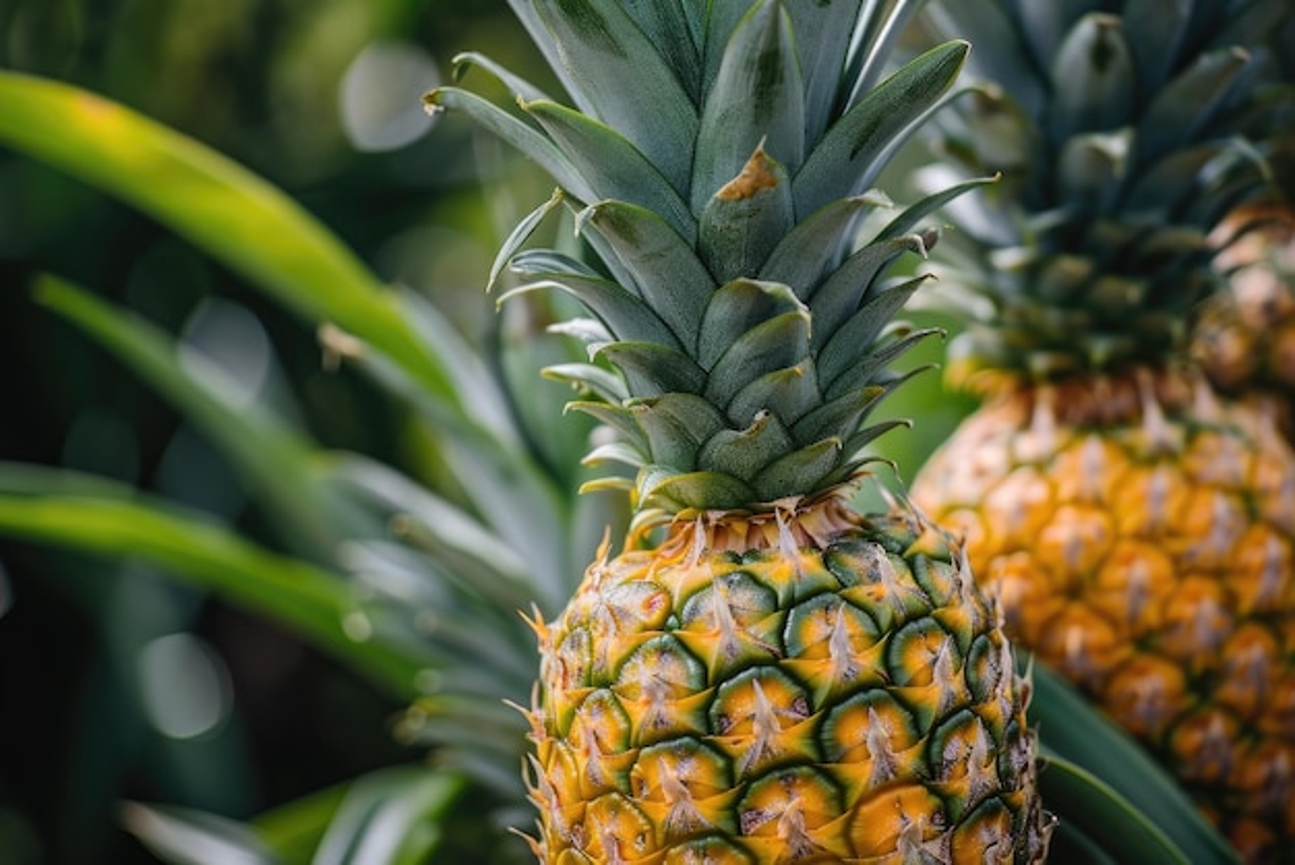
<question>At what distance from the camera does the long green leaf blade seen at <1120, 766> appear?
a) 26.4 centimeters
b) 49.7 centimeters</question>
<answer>b)</answer>
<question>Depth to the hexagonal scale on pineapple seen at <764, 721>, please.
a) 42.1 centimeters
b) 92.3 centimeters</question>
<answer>a)</answer>
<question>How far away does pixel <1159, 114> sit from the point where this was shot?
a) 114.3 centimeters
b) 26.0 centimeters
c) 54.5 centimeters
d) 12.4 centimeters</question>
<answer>c)</answer>
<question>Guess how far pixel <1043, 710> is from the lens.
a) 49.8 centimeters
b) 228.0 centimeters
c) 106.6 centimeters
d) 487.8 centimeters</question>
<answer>a)</answer>
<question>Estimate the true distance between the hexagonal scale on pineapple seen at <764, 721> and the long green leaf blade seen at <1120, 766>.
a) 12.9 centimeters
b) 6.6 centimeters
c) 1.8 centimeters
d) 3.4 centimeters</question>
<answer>a)</answer>
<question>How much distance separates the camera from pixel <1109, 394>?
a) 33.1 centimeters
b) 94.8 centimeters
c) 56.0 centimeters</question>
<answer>c)</answer>
